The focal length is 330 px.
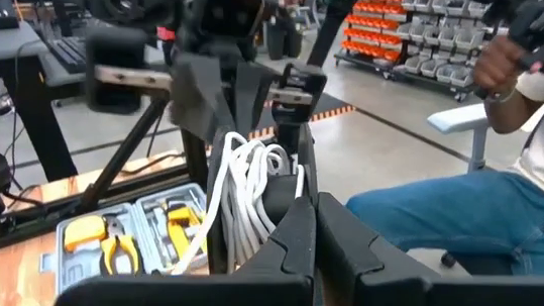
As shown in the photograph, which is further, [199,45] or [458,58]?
[458,58]

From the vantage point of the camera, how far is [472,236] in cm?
64.3

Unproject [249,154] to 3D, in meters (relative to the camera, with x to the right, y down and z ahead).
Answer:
(-0.009, 0.000, 0.131)

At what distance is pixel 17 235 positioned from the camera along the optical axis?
0.576 metres

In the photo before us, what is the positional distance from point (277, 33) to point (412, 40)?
189.5cm

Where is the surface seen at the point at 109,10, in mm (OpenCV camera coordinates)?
(-145, -127, 296)

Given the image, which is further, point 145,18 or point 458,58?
point 458,58

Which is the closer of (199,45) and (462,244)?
(199,45)

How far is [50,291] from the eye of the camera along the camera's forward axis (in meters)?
0.489

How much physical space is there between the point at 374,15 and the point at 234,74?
149.88 inches

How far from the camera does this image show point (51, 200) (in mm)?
663

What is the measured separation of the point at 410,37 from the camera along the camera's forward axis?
3.296 meters

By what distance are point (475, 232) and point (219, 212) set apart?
2.279 feet

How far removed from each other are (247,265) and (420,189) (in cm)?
74.2

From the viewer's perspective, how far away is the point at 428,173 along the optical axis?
6.635ft

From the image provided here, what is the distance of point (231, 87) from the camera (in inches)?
9.72

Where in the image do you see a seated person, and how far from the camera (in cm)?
(522,203), 65.3 cm

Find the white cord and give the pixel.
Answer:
[247, 189]

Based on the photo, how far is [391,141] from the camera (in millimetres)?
2393
